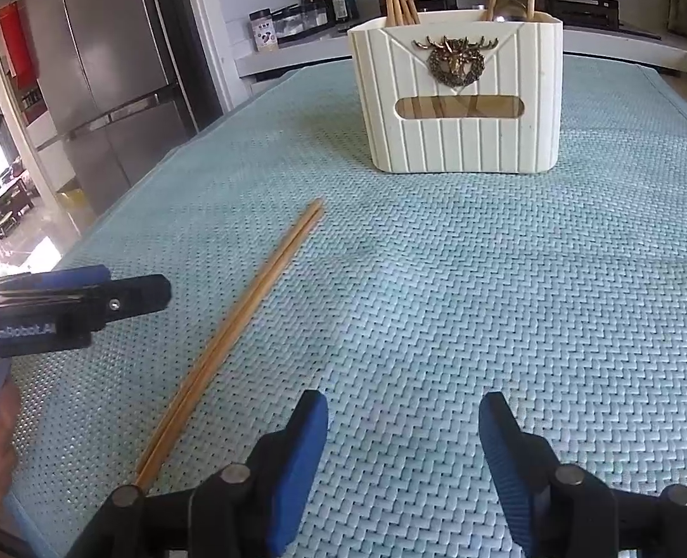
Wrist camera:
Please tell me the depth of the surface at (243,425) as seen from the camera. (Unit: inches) I'd say 6.8 in.
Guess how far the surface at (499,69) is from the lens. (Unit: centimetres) Approximately 22.9 cm.
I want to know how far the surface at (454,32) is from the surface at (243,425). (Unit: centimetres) It comes to 27.1 cm.
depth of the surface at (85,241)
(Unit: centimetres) Close to 40.3 cm.
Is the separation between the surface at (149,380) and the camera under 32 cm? Yep.
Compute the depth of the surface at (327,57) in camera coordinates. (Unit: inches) Its depth is about 30.6 in.
